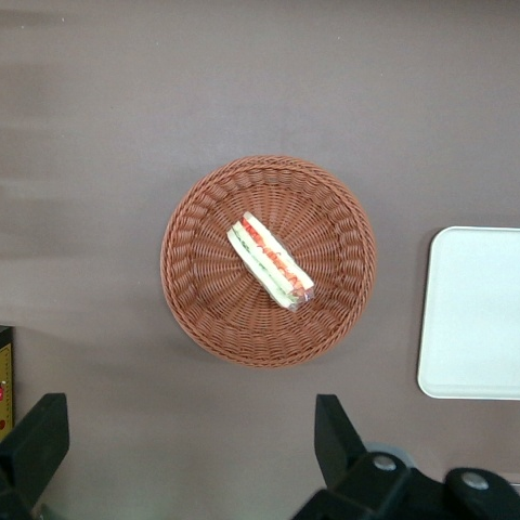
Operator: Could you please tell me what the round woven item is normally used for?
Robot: Holding or serving items
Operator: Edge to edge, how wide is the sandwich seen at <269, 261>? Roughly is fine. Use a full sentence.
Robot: The breadth of the sandwich seen at <269, 261> is about 2 inches.
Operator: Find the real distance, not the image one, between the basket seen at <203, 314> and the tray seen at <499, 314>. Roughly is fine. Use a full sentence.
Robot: The Euclidean distance from the basket seen at <203, 314> to the tray seen at <499, 314> measures 18 inches.
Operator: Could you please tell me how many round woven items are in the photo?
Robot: There is one round woven item.
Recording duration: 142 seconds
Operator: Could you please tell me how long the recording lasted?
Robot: 142 seconds
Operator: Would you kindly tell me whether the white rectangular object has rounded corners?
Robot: Yes, it does.
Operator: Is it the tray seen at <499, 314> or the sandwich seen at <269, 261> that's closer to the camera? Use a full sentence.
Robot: Measured from the camera, the closer of the tray seen at <499, 314> and the sandwich seen at <269, 261> is the sandwich.
